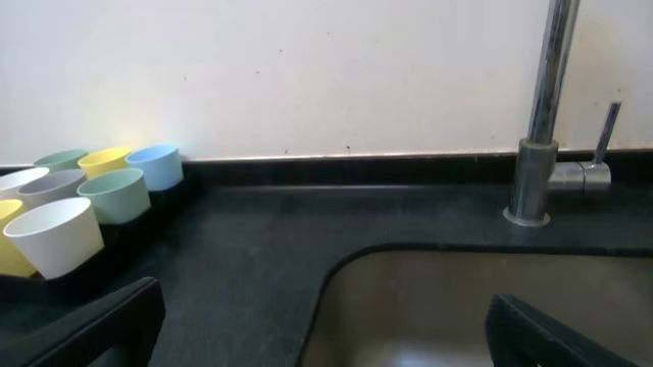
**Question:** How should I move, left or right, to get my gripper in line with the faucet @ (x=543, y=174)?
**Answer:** Going by the photo, right.

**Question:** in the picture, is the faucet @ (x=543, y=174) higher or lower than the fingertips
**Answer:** In the picture, the faucet @ (x=543, y=174) appears higher than the fingertips.

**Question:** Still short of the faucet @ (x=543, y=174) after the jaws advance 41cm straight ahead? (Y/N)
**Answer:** N

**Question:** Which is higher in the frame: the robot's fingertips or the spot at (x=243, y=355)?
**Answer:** In the frame, the robot's fingertips appear higher than the spot at (x=243, y=355).

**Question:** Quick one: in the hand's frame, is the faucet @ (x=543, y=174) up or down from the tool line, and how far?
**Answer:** Move the gripper 8.0cm down.

